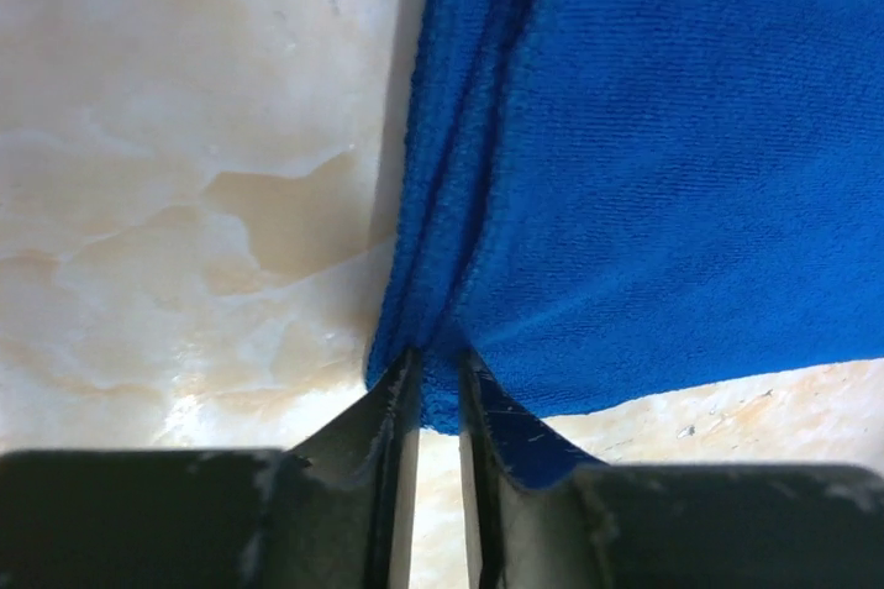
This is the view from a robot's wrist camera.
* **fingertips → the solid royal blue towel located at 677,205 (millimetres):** 78
